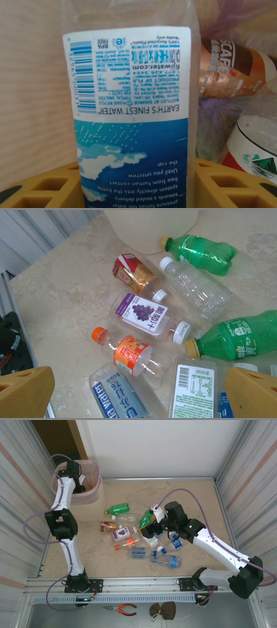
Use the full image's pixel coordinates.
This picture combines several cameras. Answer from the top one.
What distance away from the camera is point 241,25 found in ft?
0.528

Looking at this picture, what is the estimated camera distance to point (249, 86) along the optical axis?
156 millimetres

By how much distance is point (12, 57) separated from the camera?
81mm

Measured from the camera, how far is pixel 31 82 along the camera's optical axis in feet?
0.303

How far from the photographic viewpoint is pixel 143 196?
0.058m

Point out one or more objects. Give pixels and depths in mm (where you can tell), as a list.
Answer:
- clear water bottle (130, 86)
- brown-labelled bottle (229, 69): 149 mm

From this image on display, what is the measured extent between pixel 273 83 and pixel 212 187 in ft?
0.438

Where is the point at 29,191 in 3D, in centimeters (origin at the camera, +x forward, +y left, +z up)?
(6.0, 3.9, -3.2)

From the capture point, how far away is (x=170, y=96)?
0.056m

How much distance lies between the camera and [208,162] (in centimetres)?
8.1

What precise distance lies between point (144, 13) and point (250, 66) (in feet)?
0.457

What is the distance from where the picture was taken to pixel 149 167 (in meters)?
0.057

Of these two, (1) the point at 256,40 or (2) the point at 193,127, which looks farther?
(1) the point at 256,40

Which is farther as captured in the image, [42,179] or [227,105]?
[227,105]

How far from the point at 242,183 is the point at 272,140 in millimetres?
99

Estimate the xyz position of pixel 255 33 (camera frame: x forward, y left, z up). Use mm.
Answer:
(181, -128, 75)

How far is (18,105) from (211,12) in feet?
0.493

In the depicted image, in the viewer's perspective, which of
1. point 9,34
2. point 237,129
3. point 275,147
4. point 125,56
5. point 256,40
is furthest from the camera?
point 256,40
